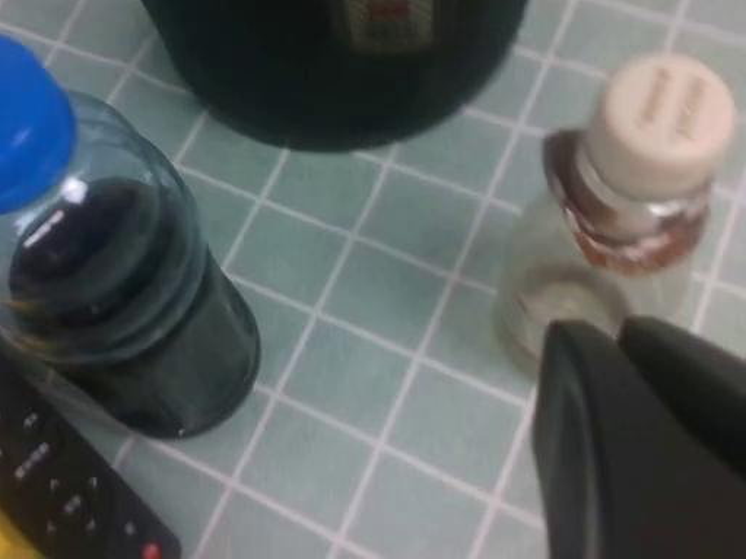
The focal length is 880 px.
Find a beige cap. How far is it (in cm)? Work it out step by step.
Pixel: (660, 135)
Opposite edges: (630, 195), (693, 61)
Span in the image = √((693 − 630)² + (195 − 61)²) = 148 px
Physical span ≈ 4.1 cm
Distance = focal length × physical span / span in the image = 880 × 4.1 / 148 = 24.4 cm
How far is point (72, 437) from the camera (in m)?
0.367
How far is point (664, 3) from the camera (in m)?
0.460
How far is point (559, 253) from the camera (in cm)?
29.8
